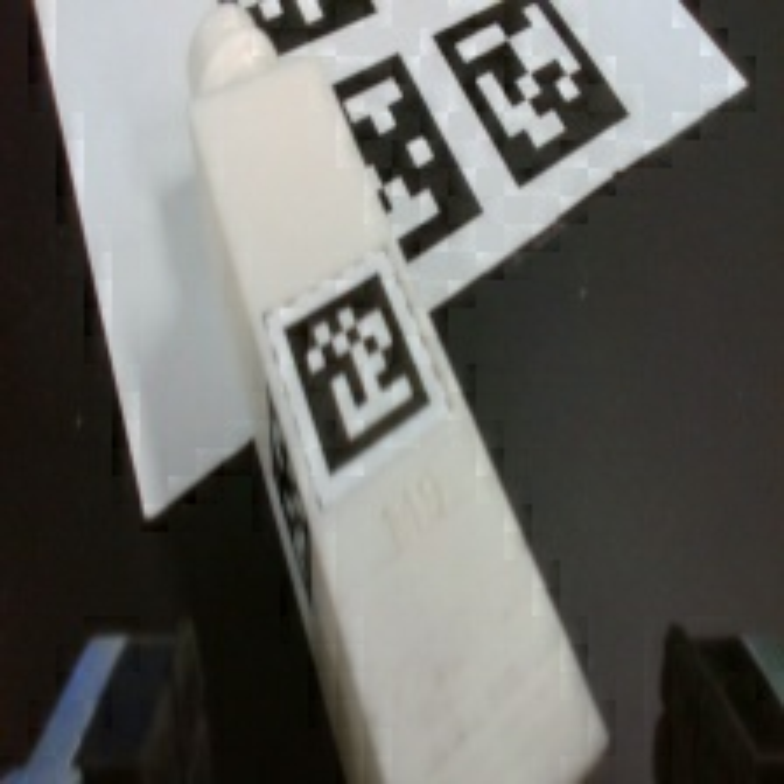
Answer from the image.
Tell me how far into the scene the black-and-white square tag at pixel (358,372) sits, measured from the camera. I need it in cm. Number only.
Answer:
9.8
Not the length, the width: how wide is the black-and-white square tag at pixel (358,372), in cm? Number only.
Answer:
2.5
